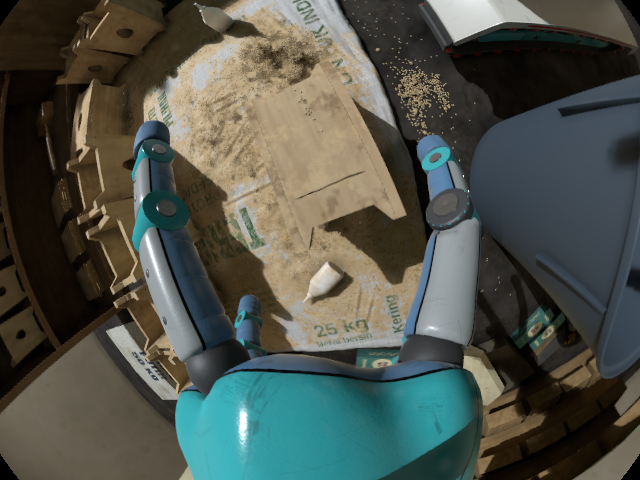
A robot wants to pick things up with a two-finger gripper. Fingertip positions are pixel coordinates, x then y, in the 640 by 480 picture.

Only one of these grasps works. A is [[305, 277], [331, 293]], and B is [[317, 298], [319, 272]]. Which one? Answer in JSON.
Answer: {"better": "A", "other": "finger_hits_object"}

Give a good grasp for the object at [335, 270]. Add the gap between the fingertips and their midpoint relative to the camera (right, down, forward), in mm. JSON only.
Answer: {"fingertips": [[306, 272], [332, 294]], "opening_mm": 53, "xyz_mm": [0, 67, 356]}

